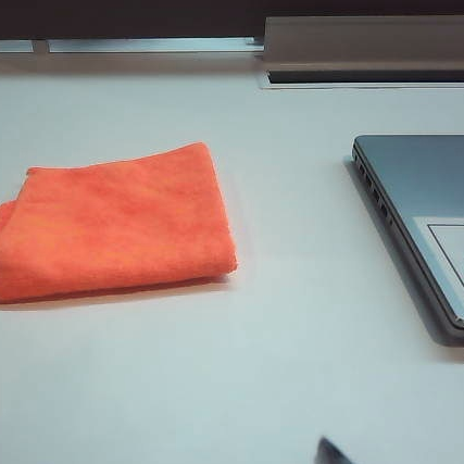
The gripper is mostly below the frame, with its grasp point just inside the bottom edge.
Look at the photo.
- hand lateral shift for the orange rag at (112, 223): Left 3.3 centimeters
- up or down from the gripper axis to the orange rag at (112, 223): Down
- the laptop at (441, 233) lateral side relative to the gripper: Right
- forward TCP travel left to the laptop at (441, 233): 22.3 centimeters
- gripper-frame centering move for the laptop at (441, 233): Right 18.2 centimeters, then down 5.8 centimeters
